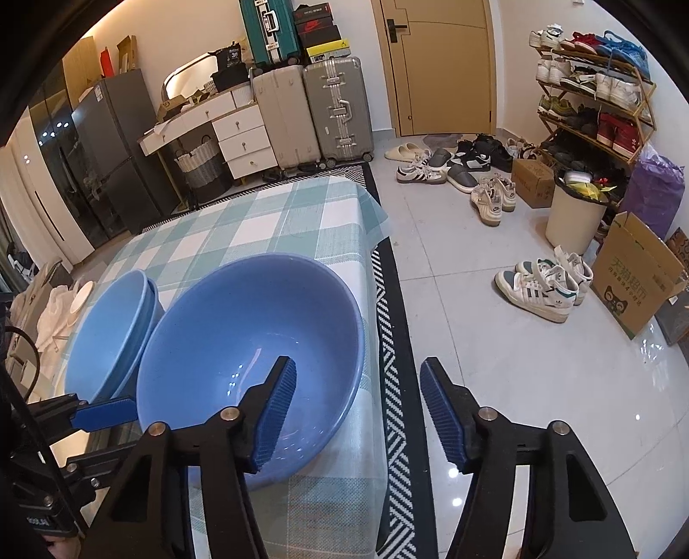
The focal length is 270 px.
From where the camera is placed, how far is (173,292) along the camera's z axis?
370 mm

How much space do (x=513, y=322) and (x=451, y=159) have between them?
4.190 feet

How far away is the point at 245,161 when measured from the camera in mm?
1759

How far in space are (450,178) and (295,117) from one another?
1.155 m

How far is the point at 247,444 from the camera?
0.216ft

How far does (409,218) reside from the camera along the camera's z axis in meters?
1.250

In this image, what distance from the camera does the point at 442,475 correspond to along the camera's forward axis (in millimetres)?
537

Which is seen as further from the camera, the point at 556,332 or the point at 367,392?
the point at 556,332

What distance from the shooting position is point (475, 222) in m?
1.157

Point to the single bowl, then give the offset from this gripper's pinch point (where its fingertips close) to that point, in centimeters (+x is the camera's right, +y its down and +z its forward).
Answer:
[241, 344], offset (-11.6, 1.2, 11.2)

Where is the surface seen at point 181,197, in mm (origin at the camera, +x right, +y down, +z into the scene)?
(-1720, -958, 2017)

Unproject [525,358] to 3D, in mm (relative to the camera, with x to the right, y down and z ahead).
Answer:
(536, 202, 703)

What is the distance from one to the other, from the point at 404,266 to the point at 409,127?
1.875 meters

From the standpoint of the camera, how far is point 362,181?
158.9cm

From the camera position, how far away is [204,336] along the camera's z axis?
0.220m

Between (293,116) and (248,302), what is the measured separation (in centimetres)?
183.8

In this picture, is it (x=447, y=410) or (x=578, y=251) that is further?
(x=578, y=251)

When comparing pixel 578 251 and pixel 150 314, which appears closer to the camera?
pixel 150 314
